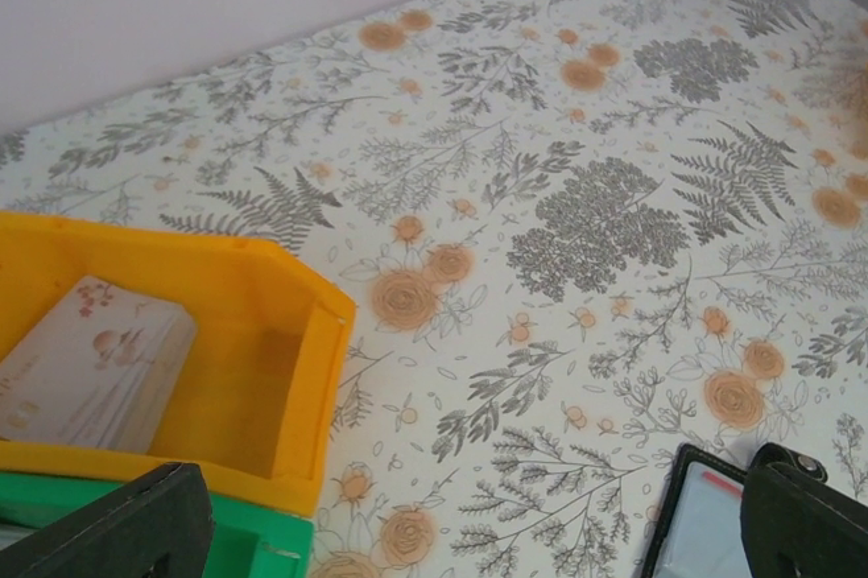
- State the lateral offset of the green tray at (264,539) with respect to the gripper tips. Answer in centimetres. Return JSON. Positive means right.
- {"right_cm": -9.1}
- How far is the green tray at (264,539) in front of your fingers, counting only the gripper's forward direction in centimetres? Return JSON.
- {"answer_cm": 10.4}
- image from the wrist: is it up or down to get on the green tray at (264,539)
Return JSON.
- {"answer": "down"}
